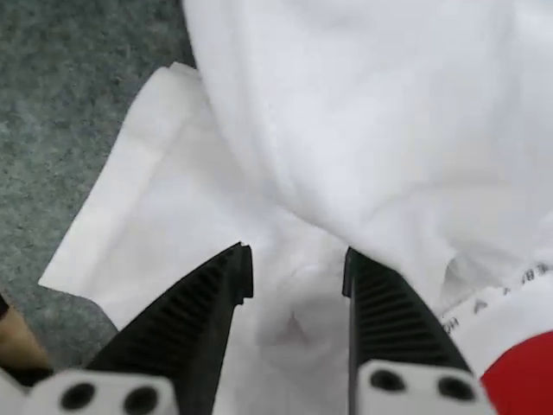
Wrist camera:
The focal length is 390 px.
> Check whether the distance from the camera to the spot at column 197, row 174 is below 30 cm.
yes
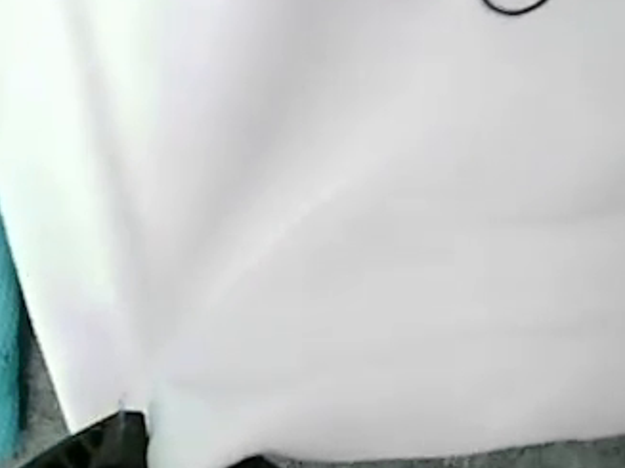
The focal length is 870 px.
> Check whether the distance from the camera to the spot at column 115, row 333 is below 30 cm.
yes
